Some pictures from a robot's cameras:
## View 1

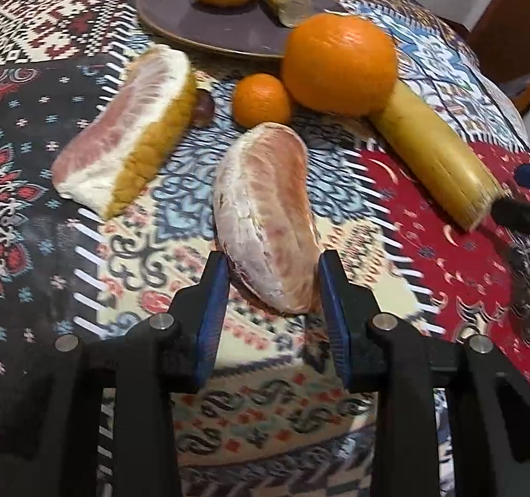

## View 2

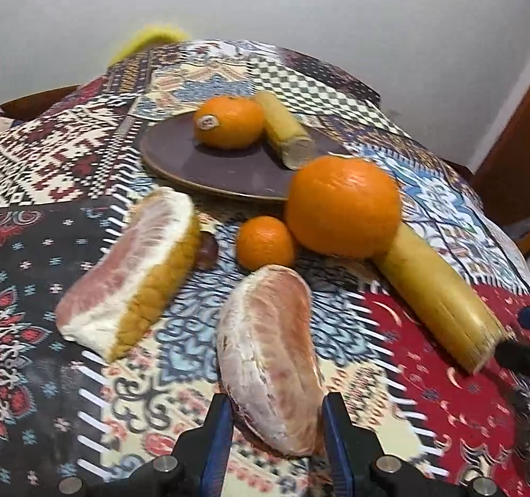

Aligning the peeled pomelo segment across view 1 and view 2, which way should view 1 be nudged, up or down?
down

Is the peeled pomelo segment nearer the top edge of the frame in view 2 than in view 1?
no

